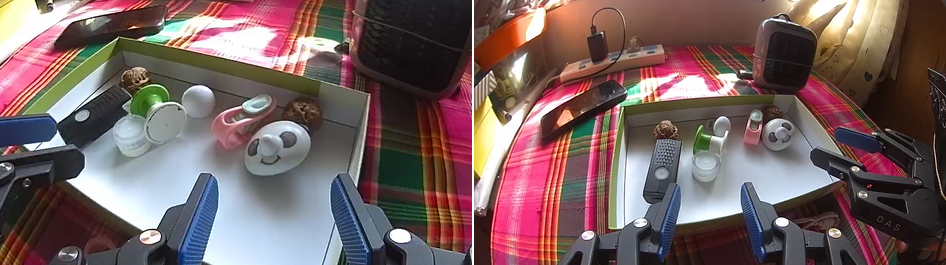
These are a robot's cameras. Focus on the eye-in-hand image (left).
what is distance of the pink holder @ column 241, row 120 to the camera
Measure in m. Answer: About 0.196 m.
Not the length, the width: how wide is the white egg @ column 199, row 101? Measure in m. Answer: About 0.026 m.
